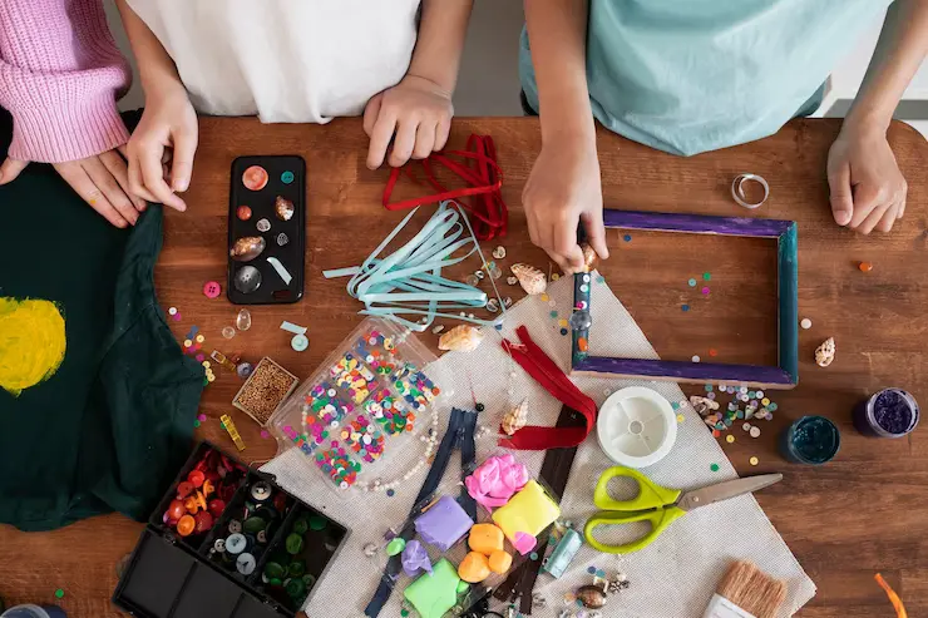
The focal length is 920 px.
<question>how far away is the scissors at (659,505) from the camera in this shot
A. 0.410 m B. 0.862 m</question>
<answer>B.</answer>
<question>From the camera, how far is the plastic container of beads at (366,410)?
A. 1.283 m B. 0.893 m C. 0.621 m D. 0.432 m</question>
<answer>B.</answer>
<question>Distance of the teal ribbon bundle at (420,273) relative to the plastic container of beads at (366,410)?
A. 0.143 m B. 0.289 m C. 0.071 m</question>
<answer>A.</answer>
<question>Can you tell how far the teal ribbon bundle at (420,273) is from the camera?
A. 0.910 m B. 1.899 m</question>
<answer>A.</answer>
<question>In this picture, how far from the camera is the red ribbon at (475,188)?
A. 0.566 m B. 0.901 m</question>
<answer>B.</answer>
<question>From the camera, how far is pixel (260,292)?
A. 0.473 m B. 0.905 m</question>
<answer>B.</answer>
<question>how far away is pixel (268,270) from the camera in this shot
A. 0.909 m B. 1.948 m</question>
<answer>A.</answer>
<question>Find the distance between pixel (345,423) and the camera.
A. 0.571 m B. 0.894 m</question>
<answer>B.</answer>
